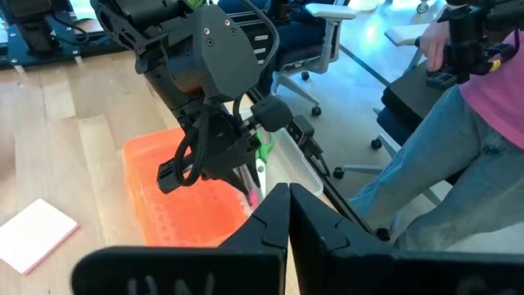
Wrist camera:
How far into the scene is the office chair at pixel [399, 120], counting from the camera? approx. 1037 mm
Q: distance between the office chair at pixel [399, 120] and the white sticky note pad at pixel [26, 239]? approx. 1115 mm
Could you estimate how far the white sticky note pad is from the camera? approx. 346 mm
